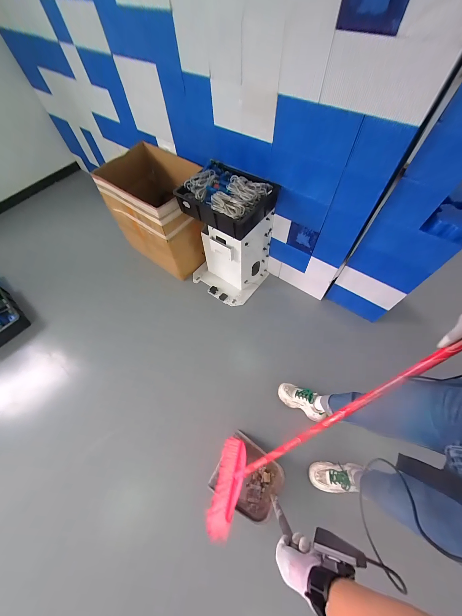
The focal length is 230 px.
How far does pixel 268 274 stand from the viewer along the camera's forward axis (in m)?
1.454

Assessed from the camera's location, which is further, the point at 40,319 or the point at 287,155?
the point at 40,319

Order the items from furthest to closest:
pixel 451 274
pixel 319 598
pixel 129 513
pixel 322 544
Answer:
pixel 451 274 → pixel 129 513 → pixel 322 544 → pixel 319 598

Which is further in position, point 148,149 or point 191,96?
point 148,149

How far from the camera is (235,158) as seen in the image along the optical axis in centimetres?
100.1

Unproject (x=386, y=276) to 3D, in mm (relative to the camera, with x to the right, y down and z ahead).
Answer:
(680, -137, 1001)

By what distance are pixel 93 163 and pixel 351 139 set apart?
2067mm

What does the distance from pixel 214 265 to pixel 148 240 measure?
0.404 m

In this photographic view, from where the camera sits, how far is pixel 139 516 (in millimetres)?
785

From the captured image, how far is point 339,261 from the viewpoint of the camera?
1098mm

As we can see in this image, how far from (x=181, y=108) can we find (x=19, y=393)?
1.634 meters

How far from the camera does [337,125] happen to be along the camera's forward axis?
69.6cm

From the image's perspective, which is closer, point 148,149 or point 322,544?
point 322,544

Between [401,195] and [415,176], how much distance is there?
0.237 ft

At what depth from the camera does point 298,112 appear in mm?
731

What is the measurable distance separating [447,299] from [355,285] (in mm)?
739

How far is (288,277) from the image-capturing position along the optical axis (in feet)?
4.546

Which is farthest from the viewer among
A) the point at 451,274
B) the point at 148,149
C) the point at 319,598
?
the point at 451,274

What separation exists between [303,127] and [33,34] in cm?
161.1

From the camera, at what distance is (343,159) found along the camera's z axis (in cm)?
78.3

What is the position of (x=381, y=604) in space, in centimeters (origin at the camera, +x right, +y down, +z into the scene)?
(17.7, 34.9, 27.0)

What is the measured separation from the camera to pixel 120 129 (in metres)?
1.355

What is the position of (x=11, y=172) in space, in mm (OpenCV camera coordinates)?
(-1653, -1021, 1727)
